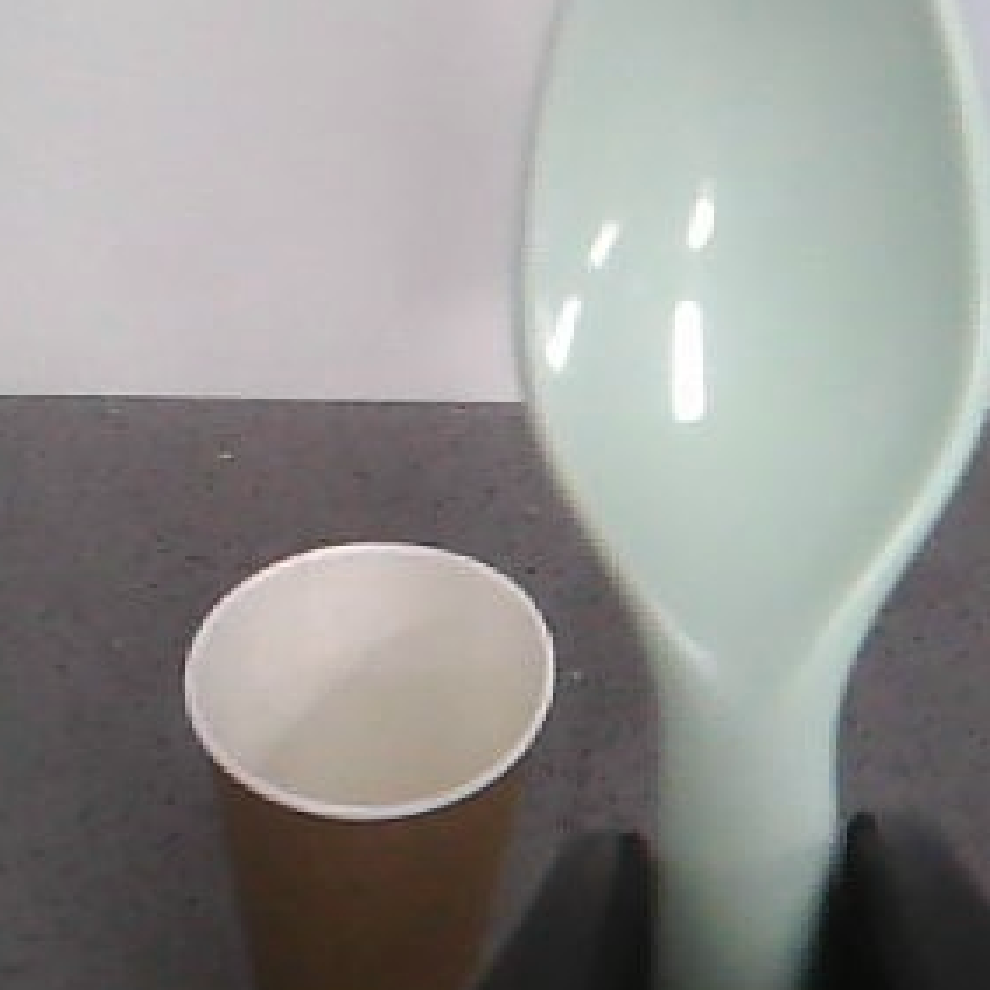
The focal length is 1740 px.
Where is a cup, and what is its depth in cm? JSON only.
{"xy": [365, 683], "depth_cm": 47.5}
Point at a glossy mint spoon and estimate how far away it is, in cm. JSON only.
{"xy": [760, 229], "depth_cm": 13.1}
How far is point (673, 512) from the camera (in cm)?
12.1
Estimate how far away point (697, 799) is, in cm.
11.0
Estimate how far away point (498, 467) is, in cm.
68.5
